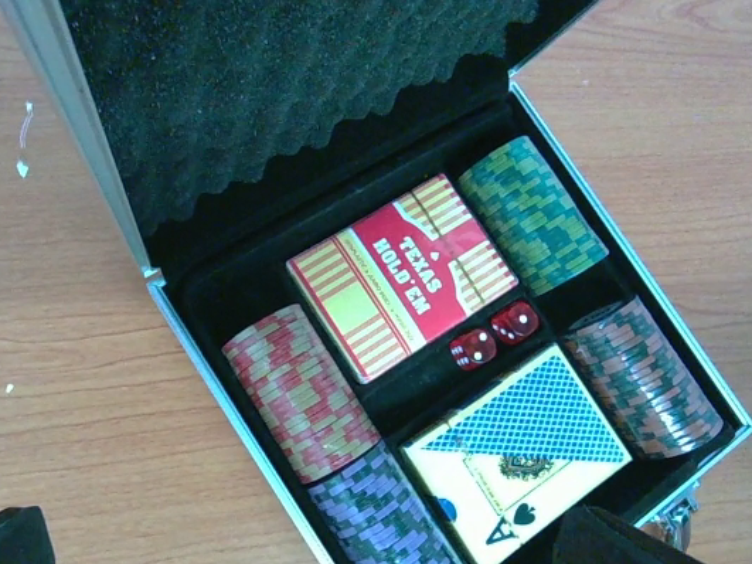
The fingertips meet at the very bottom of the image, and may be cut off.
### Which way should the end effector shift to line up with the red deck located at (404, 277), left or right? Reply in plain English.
right

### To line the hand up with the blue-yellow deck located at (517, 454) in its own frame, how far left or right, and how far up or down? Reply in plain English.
You'd move 9.7 centimetres right and 7.8 centimetres down.

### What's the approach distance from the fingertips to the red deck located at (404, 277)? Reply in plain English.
17.3 centimetres.

